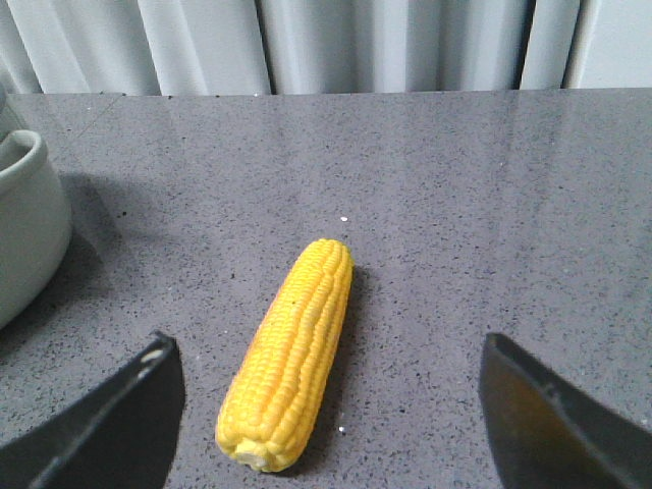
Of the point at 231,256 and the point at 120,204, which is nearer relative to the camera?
the point at 231,256

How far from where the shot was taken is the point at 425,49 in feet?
2.010

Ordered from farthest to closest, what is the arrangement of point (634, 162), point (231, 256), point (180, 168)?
point (180, 168), point (634, 162), point (231, 256)

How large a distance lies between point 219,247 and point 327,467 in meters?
0.207

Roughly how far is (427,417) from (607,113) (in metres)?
0.413

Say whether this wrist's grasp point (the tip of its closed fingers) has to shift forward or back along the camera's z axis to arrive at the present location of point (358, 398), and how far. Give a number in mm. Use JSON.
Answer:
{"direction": "forward", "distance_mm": 181}

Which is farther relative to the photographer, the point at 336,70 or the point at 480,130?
the point at 336,70

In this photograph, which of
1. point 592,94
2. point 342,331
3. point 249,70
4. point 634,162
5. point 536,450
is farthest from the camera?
point 249,70

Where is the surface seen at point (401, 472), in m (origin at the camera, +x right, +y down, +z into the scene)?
(0.038, 0.125, 0.264)

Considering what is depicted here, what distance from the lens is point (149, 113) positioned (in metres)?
0.625

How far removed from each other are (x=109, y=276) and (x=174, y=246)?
0.181 ft

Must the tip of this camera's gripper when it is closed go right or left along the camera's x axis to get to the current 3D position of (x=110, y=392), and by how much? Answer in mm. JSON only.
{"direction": "left", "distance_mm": 39}

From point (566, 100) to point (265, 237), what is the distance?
1.247 ft

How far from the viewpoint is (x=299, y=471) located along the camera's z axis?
268 millimetres

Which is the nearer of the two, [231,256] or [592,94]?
[231,256]

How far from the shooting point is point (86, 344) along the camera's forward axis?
34.7 cm

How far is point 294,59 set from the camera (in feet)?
2.035

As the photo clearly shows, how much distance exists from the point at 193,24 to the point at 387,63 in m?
0.239

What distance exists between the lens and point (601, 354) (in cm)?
30.9

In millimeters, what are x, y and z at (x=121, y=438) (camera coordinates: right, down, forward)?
(-32, 32, 78)

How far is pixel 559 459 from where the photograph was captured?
72 mm

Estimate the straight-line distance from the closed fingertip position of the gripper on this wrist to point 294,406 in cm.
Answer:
14.5

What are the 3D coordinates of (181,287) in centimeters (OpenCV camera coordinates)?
(-11.3, 4.1, 38.2)

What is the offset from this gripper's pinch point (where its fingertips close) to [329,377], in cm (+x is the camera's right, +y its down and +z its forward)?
(-0.1, 5.8, 19.4)

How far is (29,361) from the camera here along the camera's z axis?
339 mm

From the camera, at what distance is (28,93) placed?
0.716 meters

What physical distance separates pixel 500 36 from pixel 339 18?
0.190m
